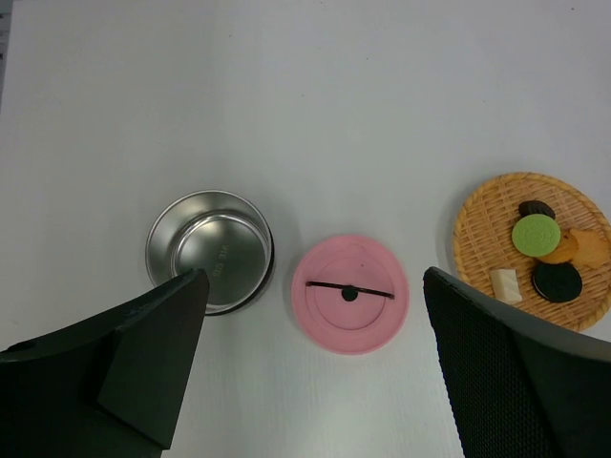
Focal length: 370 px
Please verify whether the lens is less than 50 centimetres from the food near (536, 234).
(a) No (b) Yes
b
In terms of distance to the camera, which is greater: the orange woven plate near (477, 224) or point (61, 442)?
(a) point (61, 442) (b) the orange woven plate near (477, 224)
b
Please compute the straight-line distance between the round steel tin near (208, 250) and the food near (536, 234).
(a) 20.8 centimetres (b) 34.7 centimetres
b
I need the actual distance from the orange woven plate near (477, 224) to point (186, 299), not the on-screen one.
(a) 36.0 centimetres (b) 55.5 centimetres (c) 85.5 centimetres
a
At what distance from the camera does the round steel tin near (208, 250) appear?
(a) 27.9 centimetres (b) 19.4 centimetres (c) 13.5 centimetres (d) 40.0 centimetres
d
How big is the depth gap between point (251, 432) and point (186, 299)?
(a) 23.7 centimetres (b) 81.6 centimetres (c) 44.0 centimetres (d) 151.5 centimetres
a
